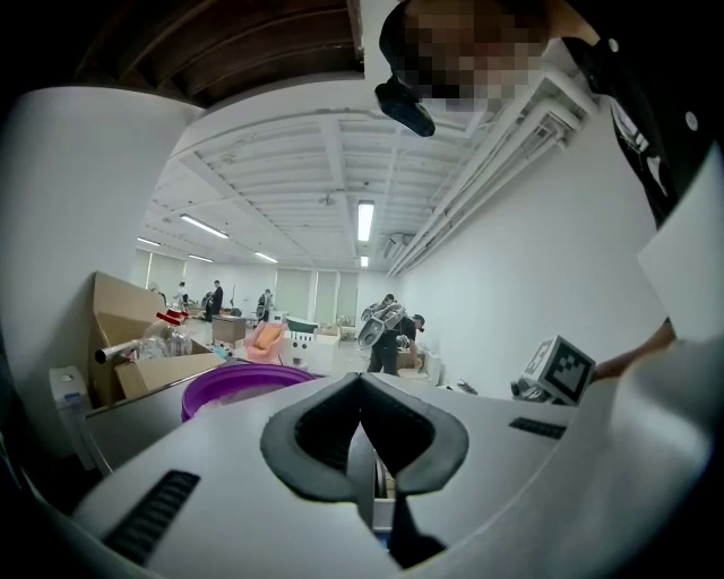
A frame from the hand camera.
### Is the point at 489,295 or the point at 308,282 the nearer one? Reply in plain English.
The nearer to the camera, of the point at 489,295 and the point at 308,282, is the point at 489,295.

### Measure the straight-line distance from the point at 200,249 to the point at 308,282. Reply in plain English.
The straight-line distance between the point at 200,249 and the point at 308,282 is 3.35 meters.

### Let me know the depth of the point at 393,235. Reply in plain English.
Seen from the camera, the point at 393,235 lies at a depth of 3.38 meters.

### camera distance: the point at 460,380 less than the point at 200,249?
yes

